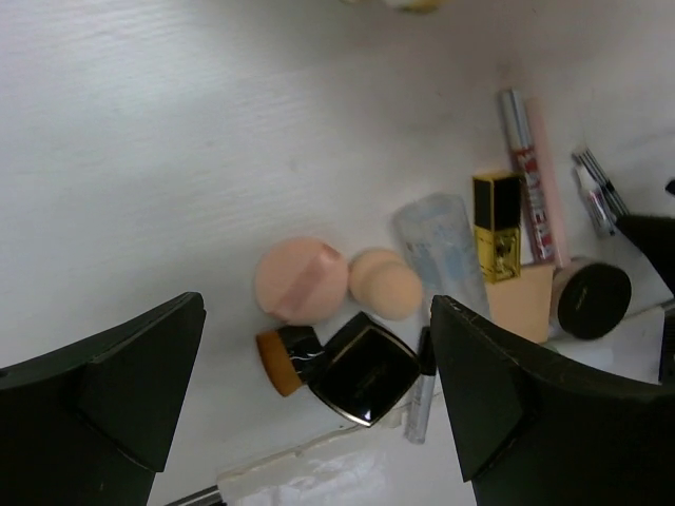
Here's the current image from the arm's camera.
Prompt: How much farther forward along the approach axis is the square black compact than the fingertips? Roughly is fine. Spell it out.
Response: Four centimetres.

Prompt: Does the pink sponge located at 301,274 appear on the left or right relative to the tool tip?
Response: Left.

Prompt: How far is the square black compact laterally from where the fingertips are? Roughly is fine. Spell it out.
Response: Right by three centimetres.

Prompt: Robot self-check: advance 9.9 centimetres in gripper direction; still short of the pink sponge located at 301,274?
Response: No.

